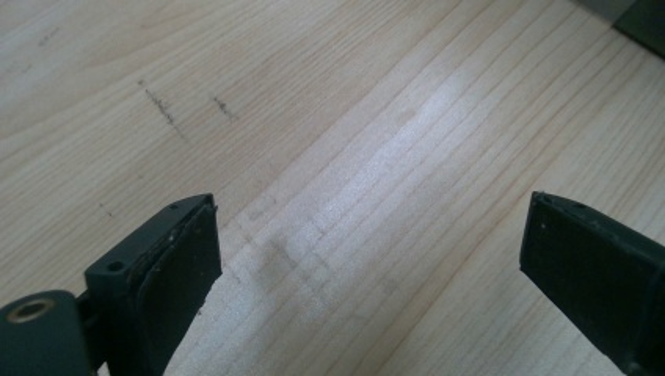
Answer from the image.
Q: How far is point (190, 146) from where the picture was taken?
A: 0.146 m from the camera.
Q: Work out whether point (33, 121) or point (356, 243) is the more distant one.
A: Point (33, 121), I'd say.
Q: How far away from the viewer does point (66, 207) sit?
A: It's about 0.141 m away.
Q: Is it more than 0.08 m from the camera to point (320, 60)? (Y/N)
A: Y
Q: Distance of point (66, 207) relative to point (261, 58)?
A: Just about 0.105 m.
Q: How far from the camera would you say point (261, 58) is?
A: Looks like 0.157 m.
